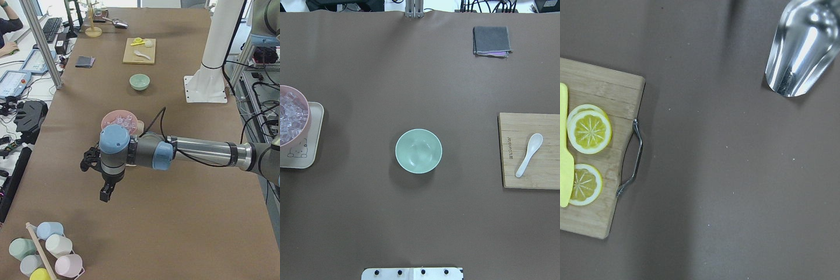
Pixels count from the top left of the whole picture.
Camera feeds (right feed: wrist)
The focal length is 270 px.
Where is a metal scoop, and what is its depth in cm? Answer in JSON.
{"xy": [806, 47], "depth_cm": 38.9}
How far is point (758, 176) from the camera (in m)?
0.41
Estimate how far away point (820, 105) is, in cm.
41.1
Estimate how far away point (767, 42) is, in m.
0.41
